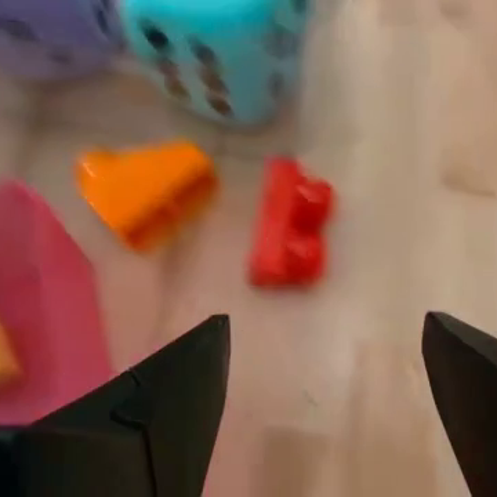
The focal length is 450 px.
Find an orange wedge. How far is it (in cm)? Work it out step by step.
Location: (144, 189)
Opposite edges: (102, 219), (188, 144)
Size in the image = √((188 - 102)² + (219 - 144)²) = 114 px
Actual size ≈ 6.0 cm
Depth = focal length · actual size / size in the image = 450 · 6.0 / 114 = 23.7 cm
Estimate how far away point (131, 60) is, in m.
0.302
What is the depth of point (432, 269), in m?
0.244
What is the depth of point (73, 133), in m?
0.284
